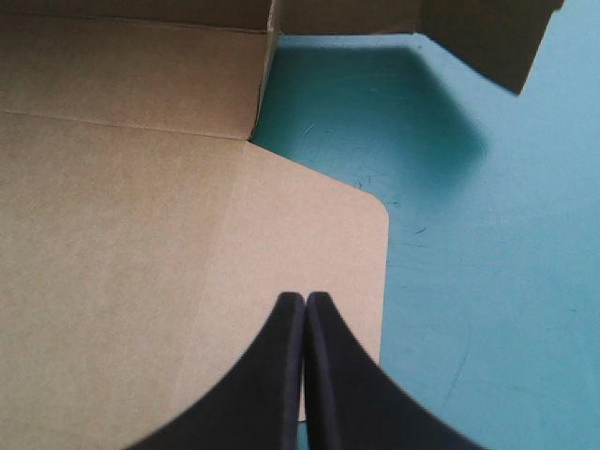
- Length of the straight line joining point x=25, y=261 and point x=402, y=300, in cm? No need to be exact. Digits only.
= 21
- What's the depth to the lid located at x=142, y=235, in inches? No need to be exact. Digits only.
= 11
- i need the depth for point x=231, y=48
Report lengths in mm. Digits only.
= 343
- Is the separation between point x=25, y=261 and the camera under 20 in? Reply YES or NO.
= YES
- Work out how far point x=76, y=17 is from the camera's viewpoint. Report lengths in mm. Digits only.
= 363
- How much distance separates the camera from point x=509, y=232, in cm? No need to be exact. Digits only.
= 27
